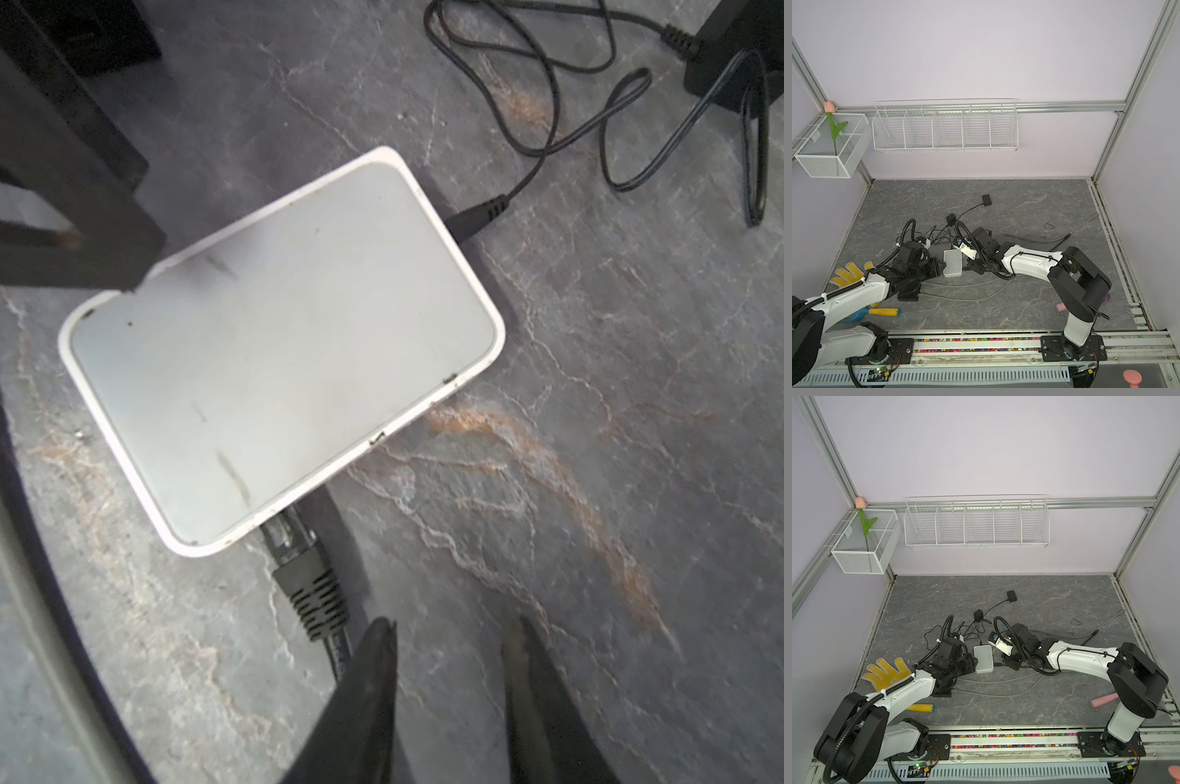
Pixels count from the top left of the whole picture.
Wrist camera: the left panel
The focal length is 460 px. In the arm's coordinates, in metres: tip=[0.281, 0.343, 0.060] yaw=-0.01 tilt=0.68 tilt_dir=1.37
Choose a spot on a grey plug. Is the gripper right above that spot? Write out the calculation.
Grey plug: pixel (302, 578)
Spot straight below the gripper: (421, 590)
Offset right in the image ~ -0.034 m
Offset up in the image ~ 0.007 m
Image right, in the arm's axes = (cos(yaw), sin(yaw)) = (cos(-0.01), sin(-0.01)) = (1.000, -0.010)
Image up, in the arm's axes = (-sin(yaw), cos(yaw)) = (0.010, 1.000)
Move = offset right * image right + offset up * image up = -0.034 * (1.000, -0.010) + 0.007 * (0.010, 1.000) = (-0.034, 0.007) m
New position = tip + move = (0.281, 0.343) + (-0.034, 0.007) = (0.247, 0.350) m
Length of the move = sqrt((-0.034)**2 + 0.007**2) = 0.035 m
Lined up (within 0.02 m)? 0.035 >= 0.02, so no
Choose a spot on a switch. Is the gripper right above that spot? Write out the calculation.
Switch: pixel (281, 347)
Spot straight below the gripper: (421, 590)
Offset right in the image ~ -0.041 m
Offset up in the image ~ 0.064 m
Image right, in the arm's axes = (cos(yaw), sin(yaw)) = (cos(-0.01), sin(-0.01)) = (1.000, -0.010)
Image up, in the arm's axes = (-sin(yaw), cos(yaw)) = (0.010, 1.000)
Move = offset right * image right + offset up * image up = -0.041 * (1.000, -0.010) + 0.064 * (0.010, 1.000) = (-0.040, 0.064) m
New position = tip + move = (0.281, 0.343) + (-0.040, 0.064) = (0.241, 0.407) m
Length of the move = sqrt((-0.040)**2 + 0.064**2) = 0.075 m
Lined up (within 0.02 m)? 0.075 >= 0.02, so no
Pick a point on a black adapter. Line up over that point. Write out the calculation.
Black adapter: pixel (783, 33)
Spot straight below the gripper: (421, 590)
Offset right in the image ~ 0.118 m
Offset up in the image ~ 0.169 m
Image right, in the arm's axes = (cos(yaw), sin(yaw)) = (cos(-0.01), sin(-0.01)) = (1.000, -0.010)
Image up, in the arm's axes = (-sin(yaw), cos(yaw)) = (0.010, 1.000)
Move = offset right * image right + offset up * image up = 0.118 * (1.000, -0.010) + 0.169 * (0.010, 1.000) = (0.120, 0.168) m
New position = tip + move = (0.281, 0.343) + (0.120, 0.168) = (0.401, 0.511) m
Length of the move = sqrt(0.120**2 + 0.168**2) = 0.206 m
Lined up already (within 0.02 m)? 0.206 >= 0.02, so no
